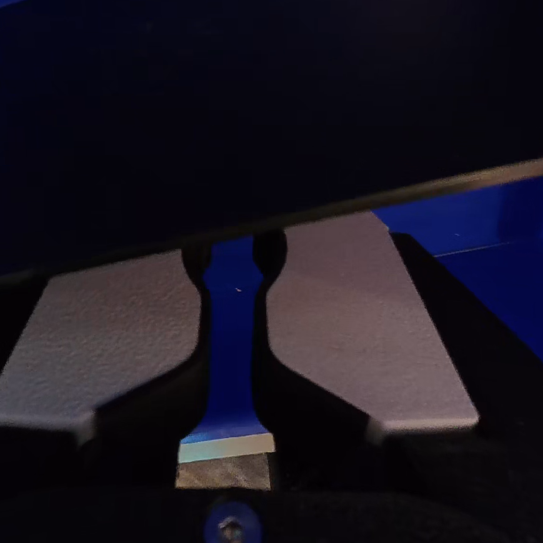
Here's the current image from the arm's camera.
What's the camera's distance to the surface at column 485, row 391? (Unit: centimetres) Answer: 7 cm.
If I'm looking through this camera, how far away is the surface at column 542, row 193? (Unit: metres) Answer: 0.17 m.
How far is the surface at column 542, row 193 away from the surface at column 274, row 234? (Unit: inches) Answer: 4 in.
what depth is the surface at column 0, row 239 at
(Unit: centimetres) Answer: 5 cm.
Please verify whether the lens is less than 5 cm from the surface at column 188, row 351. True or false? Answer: False.
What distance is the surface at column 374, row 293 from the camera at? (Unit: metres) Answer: 0.09 m.
